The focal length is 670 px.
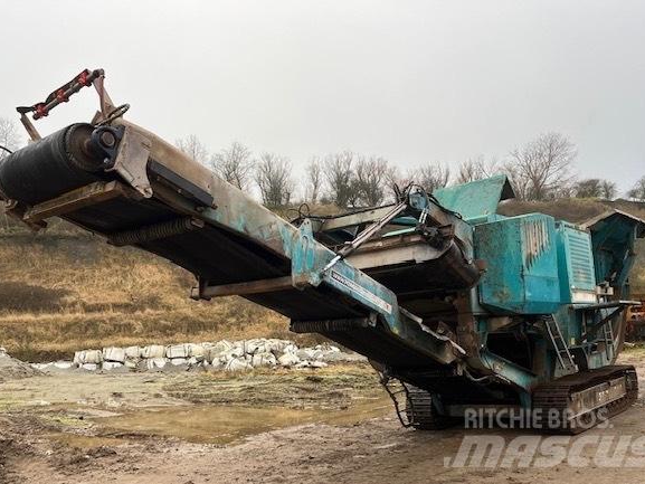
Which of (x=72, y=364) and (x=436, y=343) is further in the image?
(x=72, y=364)

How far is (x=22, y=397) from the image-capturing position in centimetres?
1474

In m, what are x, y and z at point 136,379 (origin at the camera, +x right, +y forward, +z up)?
(-5.12, 18.56, -3.80)

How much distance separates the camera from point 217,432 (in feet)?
33.2

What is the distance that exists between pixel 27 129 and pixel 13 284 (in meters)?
33.5

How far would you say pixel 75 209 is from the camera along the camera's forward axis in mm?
4007

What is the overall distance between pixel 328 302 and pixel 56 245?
3813 cm

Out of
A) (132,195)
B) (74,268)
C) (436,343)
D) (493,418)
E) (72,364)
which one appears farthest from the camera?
(74,268)

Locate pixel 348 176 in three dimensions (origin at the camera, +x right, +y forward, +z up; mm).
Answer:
(2601, 68141, 6674)

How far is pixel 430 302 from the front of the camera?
687 centimetres

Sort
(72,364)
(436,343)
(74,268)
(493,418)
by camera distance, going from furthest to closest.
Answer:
(74,268), (72,364), (493,418), (436,343)

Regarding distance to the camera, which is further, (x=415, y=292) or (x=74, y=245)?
(x=74, y=245)

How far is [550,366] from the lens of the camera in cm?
762

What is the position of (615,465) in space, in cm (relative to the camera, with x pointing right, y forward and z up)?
(261, 602, -199)

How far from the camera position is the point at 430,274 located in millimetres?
6326

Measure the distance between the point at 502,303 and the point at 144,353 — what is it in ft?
60.6

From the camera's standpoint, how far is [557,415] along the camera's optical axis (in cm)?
700

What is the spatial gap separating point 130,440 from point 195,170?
6264 mm

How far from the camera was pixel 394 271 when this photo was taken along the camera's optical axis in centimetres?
641

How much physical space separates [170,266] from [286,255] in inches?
1424

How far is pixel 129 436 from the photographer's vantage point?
962 centimetres

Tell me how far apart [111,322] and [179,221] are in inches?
1140

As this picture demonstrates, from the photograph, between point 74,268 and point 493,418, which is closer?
point 493,418
